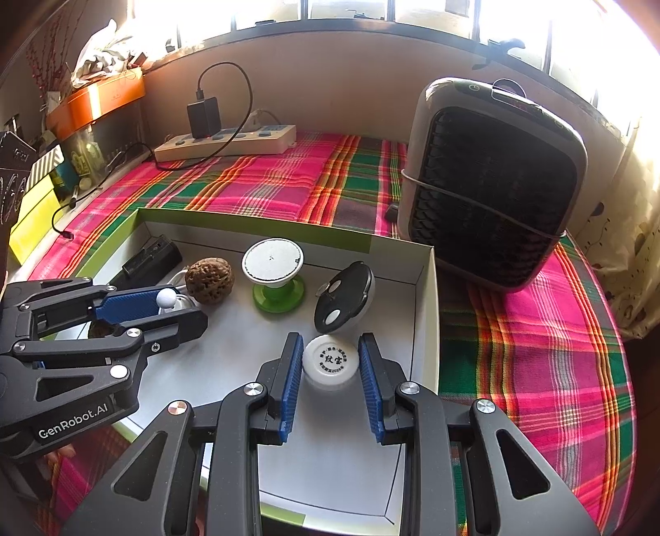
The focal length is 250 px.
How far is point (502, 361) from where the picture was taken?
125 mm

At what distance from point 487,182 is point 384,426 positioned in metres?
0.130

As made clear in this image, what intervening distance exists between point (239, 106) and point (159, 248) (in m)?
0.366

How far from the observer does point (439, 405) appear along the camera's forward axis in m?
0.069

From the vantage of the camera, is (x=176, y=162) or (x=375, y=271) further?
(x=176, y=162)

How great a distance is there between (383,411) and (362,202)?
0.646 ft

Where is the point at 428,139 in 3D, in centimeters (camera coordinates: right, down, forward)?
(5.6, -7.7, 12.0)

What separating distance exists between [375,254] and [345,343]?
0.061m

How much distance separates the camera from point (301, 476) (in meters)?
0.089

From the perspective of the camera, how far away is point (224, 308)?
15.0cm

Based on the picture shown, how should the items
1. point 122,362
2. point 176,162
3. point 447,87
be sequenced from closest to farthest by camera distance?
1. point 122,362
2. point 447,87
3. point 176,162

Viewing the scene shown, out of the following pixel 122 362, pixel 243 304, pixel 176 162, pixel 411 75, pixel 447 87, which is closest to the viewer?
pixel 122 362

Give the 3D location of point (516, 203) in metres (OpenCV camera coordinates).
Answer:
(0.106, -0.041, 0.109)

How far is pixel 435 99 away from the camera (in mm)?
106

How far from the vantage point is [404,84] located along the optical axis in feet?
0.981

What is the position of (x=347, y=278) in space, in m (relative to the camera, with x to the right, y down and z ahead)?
(0.010, 0.001, 0.136)

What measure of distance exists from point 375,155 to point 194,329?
31.6 centimetres

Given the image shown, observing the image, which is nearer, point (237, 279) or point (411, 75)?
point (237, 279)

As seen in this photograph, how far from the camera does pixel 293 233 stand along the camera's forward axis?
0.510 feet

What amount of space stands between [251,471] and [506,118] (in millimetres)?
176

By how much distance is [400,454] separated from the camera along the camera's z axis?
0.311 feet

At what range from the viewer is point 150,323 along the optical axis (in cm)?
9.8
